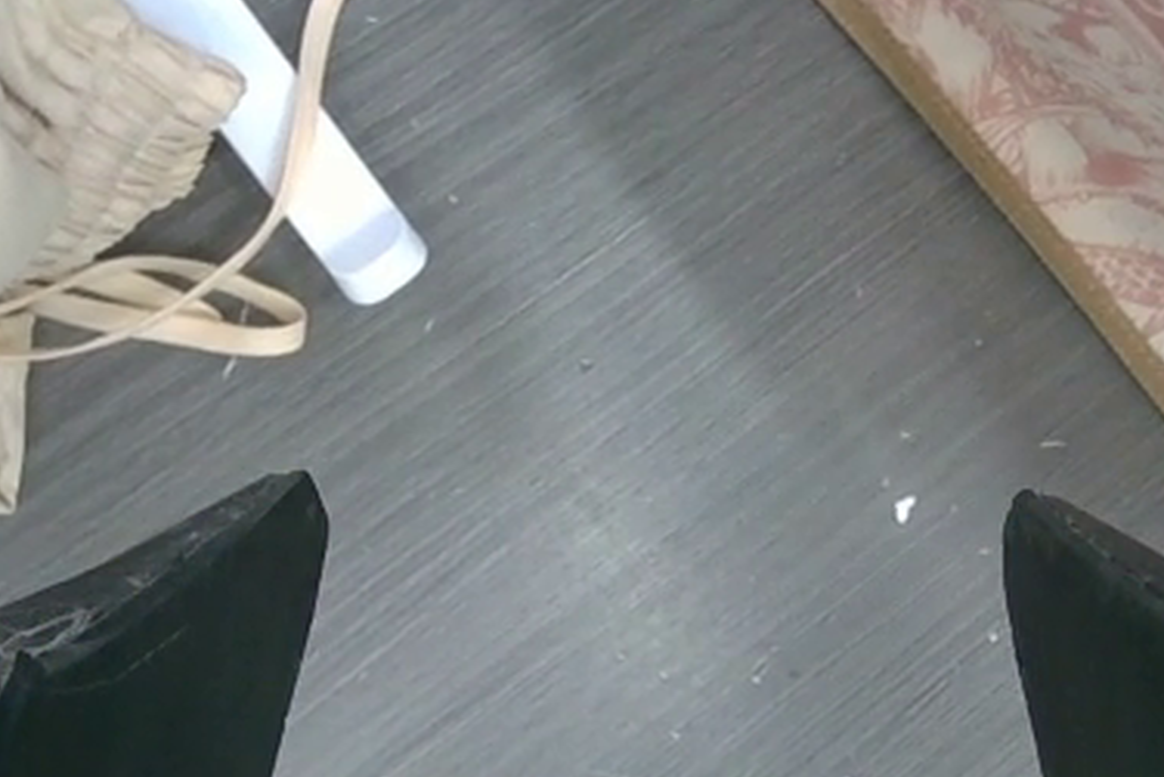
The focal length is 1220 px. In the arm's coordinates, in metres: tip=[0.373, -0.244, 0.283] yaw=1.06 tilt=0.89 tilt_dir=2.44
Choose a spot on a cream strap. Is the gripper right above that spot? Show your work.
Cream strap: at (125, 298)
Going straight down, the gripper lands at: (486, 398)
Gap right in the image ≈ -0.113 m
Gap up in the image ≈ 0.032 m
Image right, in the arm's axes = (cos(yaw), sin(yaw)) = (cos(1.06), sin(1.06)) = (0.489, 0.872)
Image up, in the arm's axes = (-sin(yaw), cos(yaw)) = (-0.872, 0.489)
Move = gap right * image right + gap up * image up = -0.113 * (0.489, 0.872) + 0.032 * (-0.872, 0.489) = (-0.083, -0.083) m
New position = tip + move = (0.373, -0.244) + (-0.083, -0.083) = (0.290, -0.327) m
Length of the move = sqrt((-0.083)^2 + (-0.083)^2) = 0.117 m
Lined up (within 0.02 m)? 0.117 >= 0.02, so no
